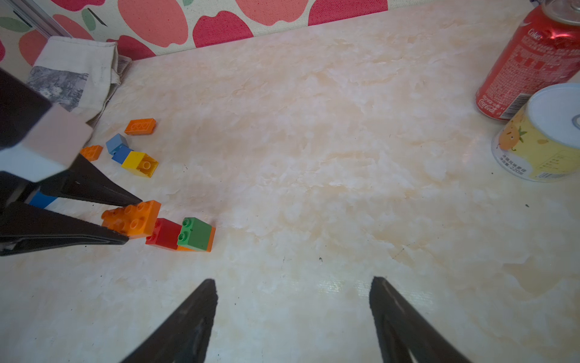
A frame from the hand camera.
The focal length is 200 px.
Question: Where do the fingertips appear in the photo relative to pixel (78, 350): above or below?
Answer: above

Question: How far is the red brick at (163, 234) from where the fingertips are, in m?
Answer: 0.220

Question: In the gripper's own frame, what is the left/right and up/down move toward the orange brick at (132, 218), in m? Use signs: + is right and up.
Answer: [-0.145, -0.026]

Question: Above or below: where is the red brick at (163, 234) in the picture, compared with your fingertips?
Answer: above

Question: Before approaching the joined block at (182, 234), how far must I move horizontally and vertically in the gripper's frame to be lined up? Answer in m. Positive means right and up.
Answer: [-0.136, -0.085]

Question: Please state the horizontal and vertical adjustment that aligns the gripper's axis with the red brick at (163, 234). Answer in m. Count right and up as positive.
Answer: [-0.159, -0.083]

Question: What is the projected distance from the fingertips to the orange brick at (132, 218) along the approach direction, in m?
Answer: 0.083

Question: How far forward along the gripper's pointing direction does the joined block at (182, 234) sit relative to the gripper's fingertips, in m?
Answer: 0.129

